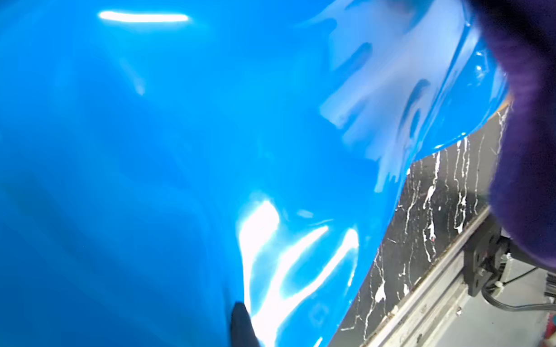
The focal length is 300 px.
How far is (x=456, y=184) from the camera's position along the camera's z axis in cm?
33.0

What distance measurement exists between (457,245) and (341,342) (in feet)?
0.62

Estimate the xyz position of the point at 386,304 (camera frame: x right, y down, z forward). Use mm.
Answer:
(88, 103, 287)

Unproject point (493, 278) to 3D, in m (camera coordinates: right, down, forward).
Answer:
(0.255, 0.117, 0.432)

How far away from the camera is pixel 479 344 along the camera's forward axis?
48.6cm

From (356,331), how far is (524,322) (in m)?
0.54

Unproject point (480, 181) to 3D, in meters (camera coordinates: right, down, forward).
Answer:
(0.212, 0.006, 0.372)

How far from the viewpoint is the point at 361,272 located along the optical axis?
0.24 meters

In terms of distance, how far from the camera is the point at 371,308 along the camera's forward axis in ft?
0.89

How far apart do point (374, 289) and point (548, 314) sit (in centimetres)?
72.1

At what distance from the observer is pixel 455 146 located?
31.2cm

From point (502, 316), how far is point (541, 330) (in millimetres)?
320

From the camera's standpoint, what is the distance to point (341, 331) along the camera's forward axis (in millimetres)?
245

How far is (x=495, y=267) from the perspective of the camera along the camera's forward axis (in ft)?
1.34

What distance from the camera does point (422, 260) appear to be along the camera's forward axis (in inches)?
12.43

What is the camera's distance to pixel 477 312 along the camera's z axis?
0.45 meters
